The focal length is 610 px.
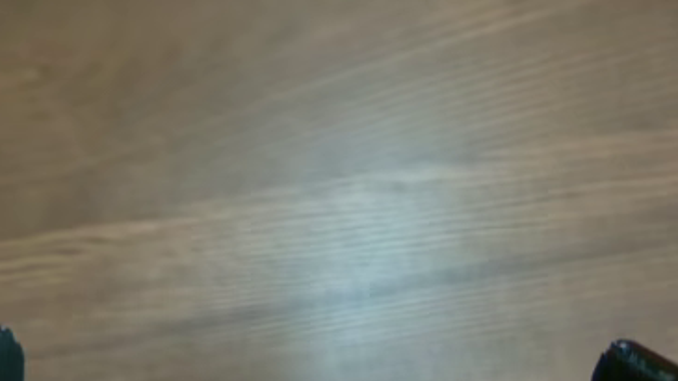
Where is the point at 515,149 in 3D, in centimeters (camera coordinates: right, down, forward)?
(12.3, -2.9, 42.9)

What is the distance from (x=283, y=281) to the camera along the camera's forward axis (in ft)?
1.289

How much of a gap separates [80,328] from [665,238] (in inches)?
15.34

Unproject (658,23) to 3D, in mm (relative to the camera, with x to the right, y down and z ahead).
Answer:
(245, -129, 464)

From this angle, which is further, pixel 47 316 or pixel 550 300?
pixel 550 300

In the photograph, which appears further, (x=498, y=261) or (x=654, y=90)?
(x=654, y=90)

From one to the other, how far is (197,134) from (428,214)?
0.166 metres

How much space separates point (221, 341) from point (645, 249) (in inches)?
11.32

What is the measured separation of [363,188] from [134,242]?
0.508 feet

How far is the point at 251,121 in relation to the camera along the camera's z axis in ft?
1.370

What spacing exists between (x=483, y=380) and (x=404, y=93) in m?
0.197

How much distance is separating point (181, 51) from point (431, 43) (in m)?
0.184

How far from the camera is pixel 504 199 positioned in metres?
0.419

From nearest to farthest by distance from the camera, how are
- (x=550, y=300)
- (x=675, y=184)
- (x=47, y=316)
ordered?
(x=47, y=316) < (x=550, y=300) < (x=675, y=184)

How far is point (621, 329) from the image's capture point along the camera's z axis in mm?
404

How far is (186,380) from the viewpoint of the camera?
1.225 feet

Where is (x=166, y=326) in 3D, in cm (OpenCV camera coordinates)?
(-10.9, 8.5, 38.0)

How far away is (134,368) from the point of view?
1.222ft

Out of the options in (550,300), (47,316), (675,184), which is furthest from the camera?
(675,184)

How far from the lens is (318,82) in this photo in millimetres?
429

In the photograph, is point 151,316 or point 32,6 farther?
point 32,6

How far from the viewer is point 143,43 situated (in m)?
0.425

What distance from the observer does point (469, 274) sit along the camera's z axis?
1.326ft
